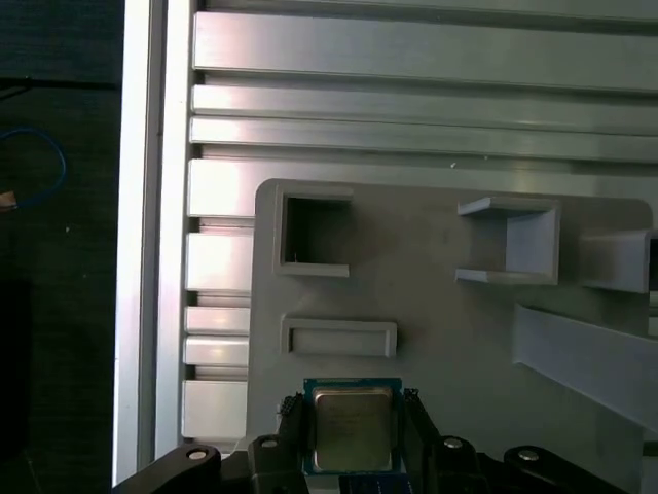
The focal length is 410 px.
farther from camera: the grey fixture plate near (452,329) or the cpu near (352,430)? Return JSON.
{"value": "grey fixture plate"}
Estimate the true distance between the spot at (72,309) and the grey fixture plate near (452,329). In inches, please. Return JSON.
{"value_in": 43.7}
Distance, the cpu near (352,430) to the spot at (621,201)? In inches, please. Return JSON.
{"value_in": 7.6}
